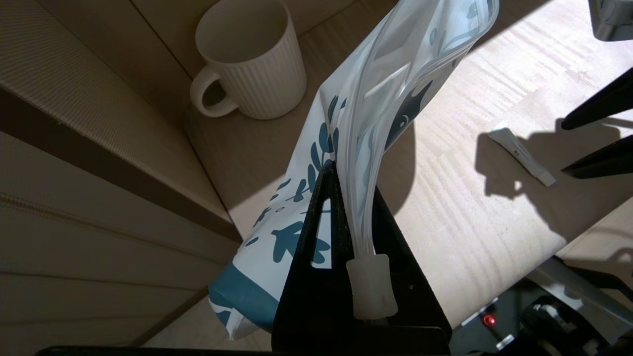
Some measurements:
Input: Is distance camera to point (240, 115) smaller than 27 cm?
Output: no
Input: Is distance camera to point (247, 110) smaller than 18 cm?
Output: no
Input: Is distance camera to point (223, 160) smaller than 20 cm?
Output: no
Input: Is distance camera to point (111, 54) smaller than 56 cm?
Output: yes
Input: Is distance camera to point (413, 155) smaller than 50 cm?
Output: yes
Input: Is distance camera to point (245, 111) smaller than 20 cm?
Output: no
